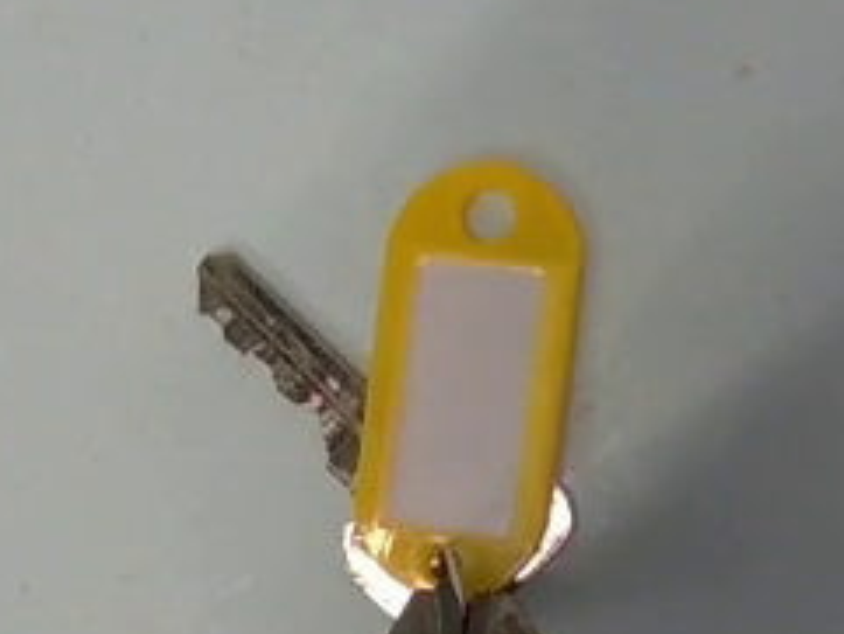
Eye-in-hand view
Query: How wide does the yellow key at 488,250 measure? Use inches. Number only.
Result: 1
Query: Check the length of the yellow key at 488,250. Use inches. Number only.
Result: 2
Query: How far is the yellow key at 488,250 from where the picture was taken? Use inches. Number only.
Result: 6
